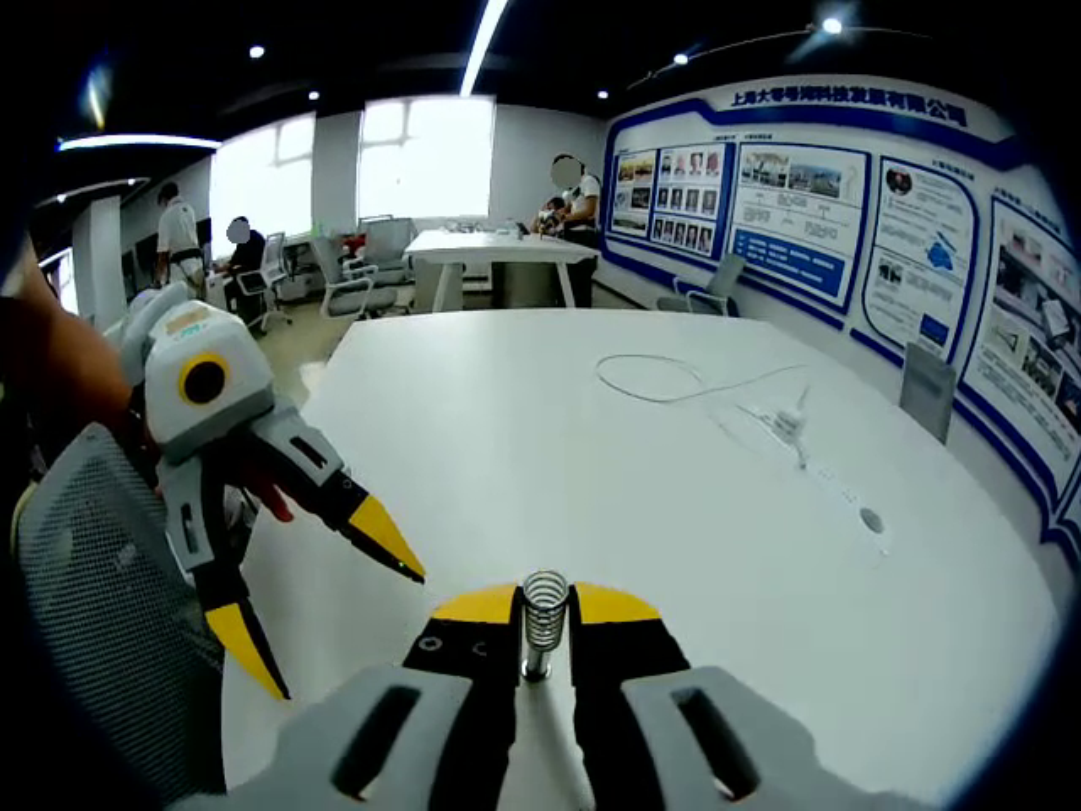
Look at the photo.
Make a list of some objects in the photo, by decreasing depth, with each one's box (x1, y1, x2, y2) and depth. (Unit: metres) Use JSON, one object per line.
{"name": "blue white wall poster", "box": [610, 150, 657, 238], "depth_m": 3.369}
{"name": "gray mesh chair", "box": [343, 216, 417, 287], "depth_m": 2.717}
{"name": "blue white wall poster", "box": [650, 144, 728, 257], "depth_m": 2.469}
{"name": "gray mesh chair", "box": [235, 233, 292, 331], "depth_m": 2.456}
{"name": "gray mesh chair", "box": [657, 253, 745, 316], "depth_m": 2.210}
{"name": "gray mesh chair", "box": [311, 238, 410, 319], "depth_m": 1.963}
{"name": "white table", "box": [405, 230, 598, 313], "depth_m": 1.811}
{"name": "blue white wall poster", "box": [730, 142, 868, 309], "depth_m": 1.600}

